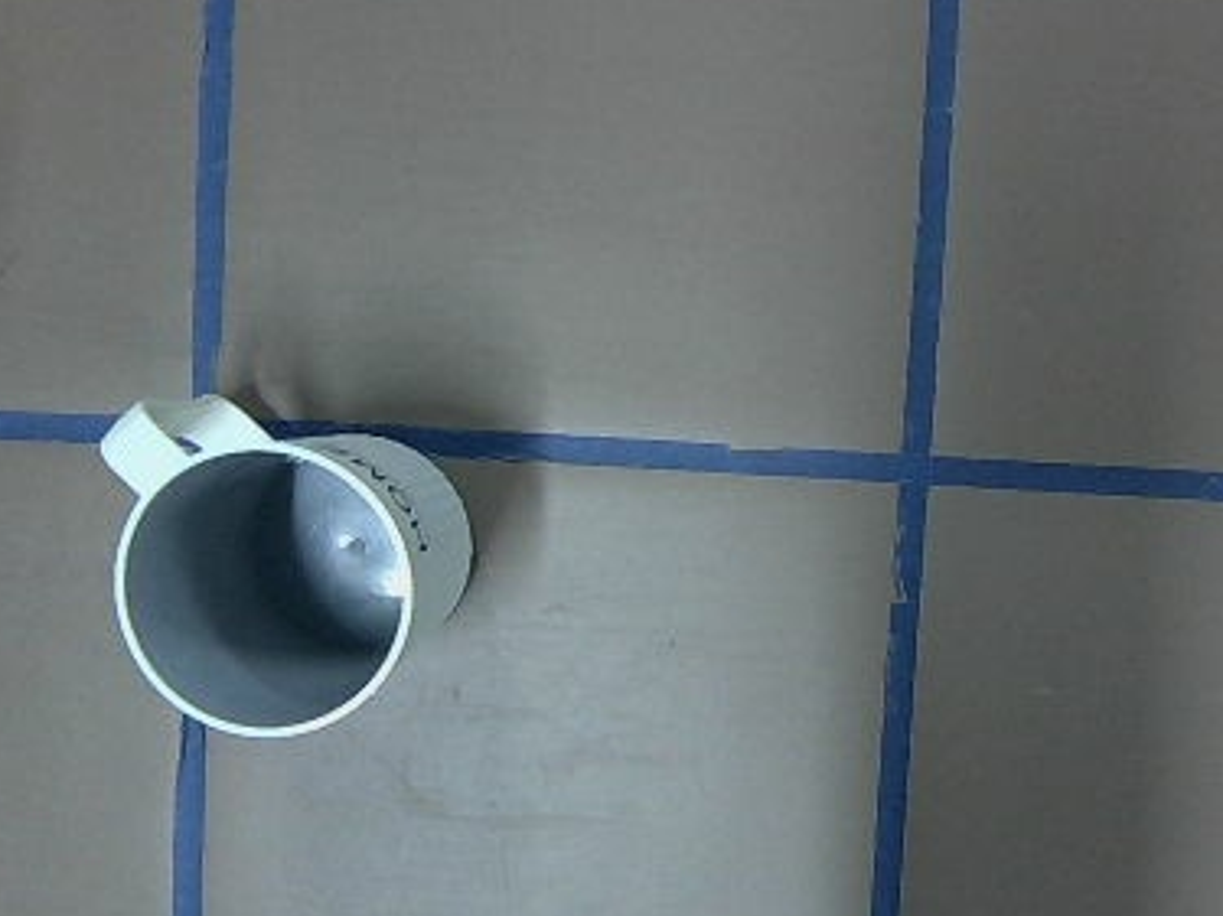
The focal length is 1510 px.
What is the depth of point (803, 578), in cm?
52.2
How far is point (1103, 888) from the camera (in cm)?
52.8
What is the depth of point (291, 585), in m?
0.52
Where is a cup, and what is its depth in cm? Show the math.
Pixel: (285, 568)
Edges: (115, 567), (468, 567)
Size in the image = 468 - 115 = 353 px
True size ≈ 11.2 cm
Distance = focal length * true size / size in the image = 1510 * 11.2 / 353 = 47.9 cm
